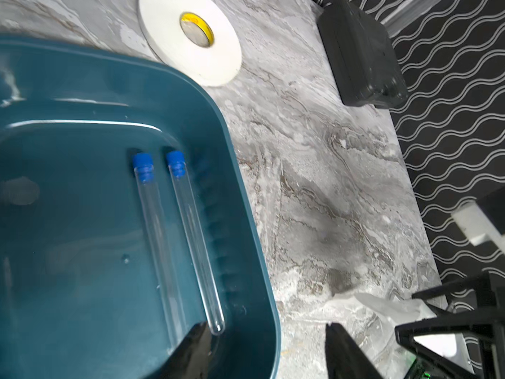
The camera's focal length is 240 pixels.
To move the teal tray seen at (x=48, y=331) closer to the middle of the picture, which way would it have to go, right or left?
right
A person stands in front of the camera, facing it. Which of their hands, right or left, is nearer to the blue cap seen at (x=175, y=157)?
right
